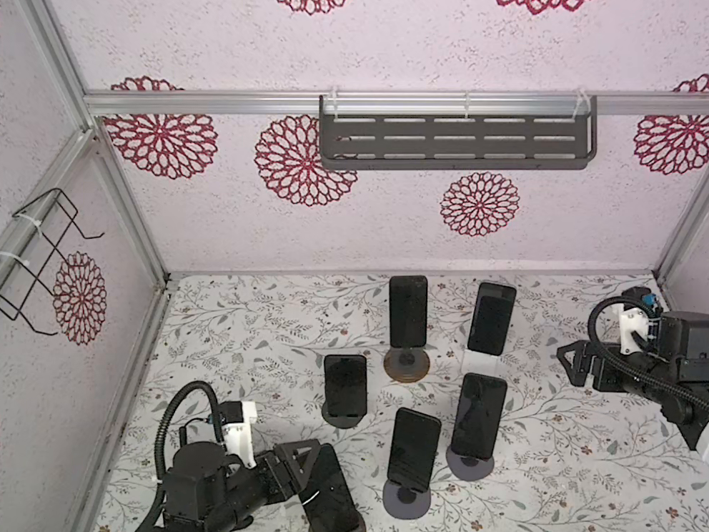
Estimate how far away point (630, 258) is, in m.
1.26
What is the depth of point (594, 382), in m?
0.73
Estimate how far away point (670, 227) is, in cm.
119.7
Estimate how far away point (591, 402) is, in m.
1.02
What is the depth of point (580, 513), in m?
0.89
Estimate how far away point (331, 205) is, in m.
1.14
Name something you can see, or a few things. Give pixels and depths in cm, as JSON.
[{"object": "dark left phone stand", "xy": [337, 414], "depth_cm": 96.1}, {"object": "back wooden base stand", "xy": [404, 365], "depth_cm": 107.4}, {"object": "back left black phone", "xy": [408, 301], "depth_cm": 97.6}, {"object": "grey round right stand", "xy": [466, 467], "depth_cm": 93.7}]
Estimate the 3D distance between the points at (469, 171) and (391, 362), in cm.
42.4
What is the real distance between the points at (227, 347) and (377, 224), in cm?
42.0
